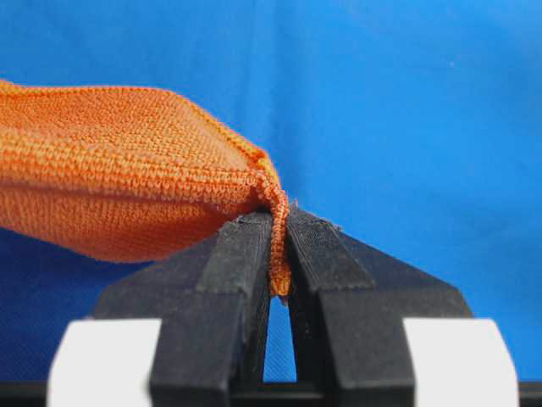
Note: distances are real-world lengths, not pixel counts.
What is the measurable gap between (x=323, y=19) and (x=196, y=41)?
0.270ft

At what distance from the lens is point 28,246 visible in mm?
222

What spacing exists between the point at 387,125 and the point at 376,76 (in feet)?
0.113

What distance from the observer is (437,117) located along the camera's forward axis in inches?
12.29

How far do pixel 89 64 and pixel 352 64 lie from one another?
14.8 cm

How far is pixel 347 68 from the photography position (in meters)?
0.314

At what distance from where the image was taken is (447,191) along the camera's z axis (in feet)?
0.938

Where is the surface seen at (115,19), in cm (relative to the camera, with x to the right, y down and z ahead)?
(-7.8, -9.7, 28.9)

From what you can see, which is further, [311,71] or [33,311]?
[311,71]

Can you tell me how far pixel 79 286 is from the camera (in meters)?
0.222

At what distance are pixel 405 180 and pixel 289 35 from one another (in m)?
0.108

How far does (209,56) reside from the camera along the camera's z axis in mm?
294

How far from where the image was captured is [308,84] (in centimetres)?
30.1

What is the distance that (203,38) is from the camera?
29.8 centimetres

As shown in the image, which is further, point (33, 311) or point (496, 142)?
point (496, 142)

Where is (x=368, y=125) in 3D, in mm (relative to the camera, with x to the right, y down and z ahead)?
(59, -41, 297)
